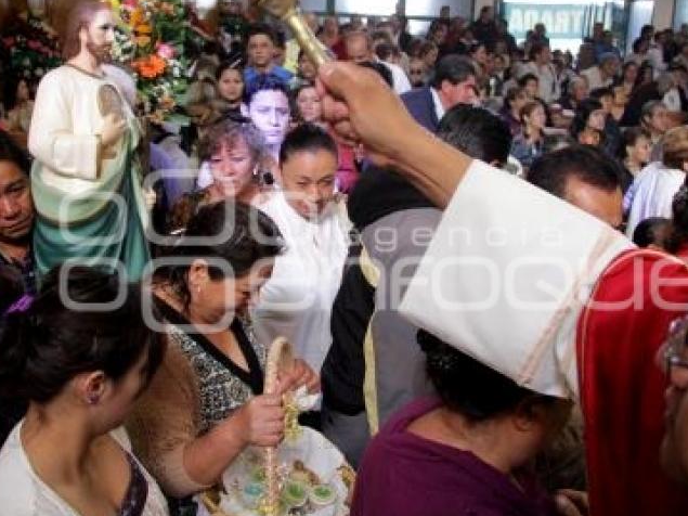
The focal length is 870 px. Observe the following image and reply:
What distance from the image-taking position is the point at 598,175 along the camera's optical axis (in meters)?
2.22

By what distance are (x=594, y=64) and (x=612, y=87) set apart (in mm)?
3056

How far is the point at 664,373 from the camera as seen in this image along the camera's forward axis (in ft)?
3.23

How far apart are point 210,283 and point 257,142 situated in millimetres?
1864

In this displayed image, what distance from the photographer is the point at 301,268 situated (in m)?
3.03

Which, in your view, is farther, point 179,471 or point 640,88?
point 640,88

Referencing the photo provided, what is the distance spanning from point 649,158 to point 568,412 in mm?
4474

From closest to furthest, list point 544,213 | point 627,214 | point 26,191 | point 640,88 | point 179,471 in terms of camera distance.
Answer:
point 544,213
point 179,471
point 26,191
point 627,214
point 640,88

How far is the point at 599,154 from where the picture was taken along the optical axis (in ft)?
7.98

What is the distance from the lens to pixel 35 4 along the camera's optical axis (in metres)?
5.56

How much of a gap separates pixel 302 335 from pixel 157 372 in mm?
1230

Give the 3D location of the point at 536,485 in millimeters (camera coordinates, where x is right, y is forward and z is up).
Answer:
(312, 1410, -368)

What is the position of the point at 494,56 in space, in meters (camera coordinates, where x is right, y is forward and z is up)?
(1.71, 9.87, 2.29)

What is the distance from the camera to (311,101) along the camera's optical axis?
15.0 ft

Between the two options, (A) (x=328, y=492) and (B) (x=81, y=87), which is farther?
(B) (x=81, y=87)

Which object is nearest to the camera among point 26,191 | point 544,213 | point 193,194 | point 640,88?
point 544,213

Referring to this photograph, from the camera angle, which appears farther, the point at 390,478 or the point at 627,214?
the point at 627,214

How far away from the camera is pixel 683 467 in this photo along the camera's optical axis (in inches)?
31.5

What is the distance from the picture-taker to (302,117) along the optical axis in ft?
15.5

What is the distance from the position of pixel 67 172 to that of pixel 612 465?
8.75 ft

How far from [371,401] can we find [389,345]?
168mm

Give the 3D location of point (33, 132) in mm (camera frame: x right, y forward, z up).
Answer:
(-1186, 3358, 478)

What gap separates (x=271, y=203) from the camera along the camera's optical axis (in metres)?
3.13
